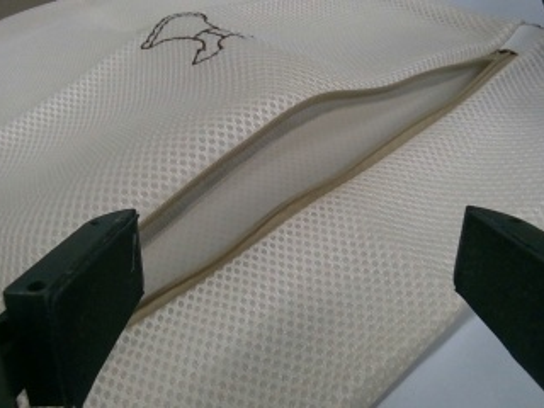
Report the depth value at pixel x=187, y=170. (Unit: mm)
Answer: ~154 mm
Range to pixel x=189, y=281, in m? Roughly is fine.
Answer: ~0.16 m
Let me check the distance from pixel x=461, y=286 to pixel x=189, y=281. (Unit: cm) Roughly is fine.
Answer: ~10 cm
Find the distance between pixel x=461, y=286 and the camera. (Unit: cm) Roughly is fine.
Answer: ~10 cm
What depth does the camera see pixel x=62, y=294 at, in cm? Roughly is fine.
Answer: ~6 cm
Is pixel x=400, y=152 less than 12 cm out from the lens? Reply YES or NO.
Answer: NO
